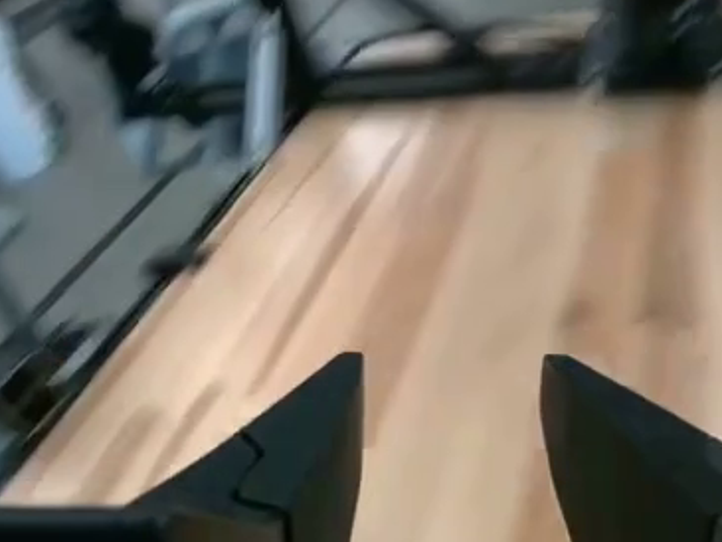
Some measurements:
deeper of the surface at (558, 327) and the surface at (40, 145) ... The surface at (40, 145)
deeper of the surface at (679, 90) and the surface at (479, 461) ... The surface at (679, 90)
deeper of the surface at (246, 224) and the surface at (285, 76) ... The surface at (285, 76)
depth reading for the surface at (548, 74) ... 23.2 inches
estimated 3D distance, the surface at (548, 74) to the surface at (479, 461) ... 15.7 inches
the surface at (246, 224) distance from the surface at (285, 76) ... 8.1 inches
